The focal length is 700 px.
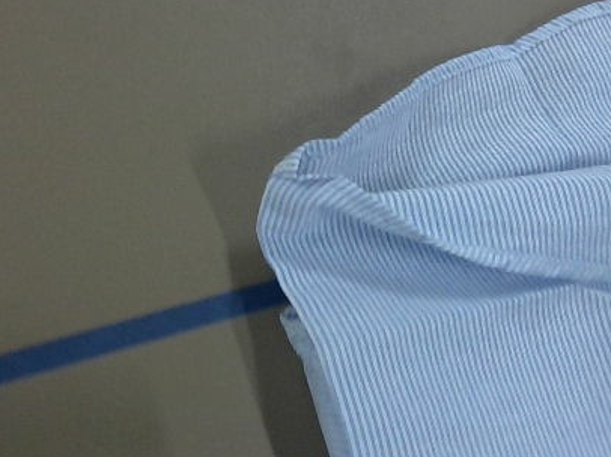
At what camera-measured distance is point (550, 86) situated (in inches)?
11.23

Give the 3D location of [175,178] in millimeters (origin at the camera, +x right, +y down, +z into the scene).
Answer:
(-48, -19, 258)

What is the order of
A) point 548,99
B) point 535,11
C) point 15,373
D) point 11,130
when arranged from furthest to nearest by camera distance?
point 535,11, point 548,99, point 11,130, point 15,373

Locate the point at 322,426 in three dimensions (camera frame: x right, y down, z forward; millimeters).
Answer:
(6, 66, 237)

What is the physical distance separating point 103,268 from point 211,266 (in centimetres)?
3.8

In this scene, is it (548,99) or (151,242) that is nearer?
(151,242)

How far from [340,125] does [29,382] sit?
0.487 ft

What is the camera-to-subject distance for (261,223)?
23.7 cm

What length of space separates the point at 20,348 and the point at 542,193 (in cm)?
18.8

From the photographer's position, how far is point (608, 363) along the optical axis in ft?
0.840

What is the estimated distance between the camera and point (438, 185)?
25.0 cm

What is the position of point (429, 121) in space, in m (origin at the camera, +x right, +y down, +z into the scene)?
(0.048, -0.041, 0.269)

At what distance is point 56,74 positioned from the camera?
0.257m

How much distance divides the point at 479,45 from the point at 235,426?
0.626 ft

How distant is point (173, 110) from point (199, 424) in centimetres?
11.5

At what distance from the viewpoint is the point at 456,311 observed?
0.249m

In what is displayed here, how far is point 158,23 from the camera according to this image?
10.73 inches

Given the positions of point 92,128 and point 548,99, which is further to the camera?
point 548,99

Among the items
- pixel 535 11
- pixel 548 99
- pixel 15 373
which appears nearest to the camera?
pixel 15 373

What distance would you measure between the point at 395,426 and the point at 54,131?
6.21 inches

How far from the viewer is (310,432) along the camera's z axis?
0.803 feet

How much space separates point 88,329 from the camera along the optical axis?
236 millimetres
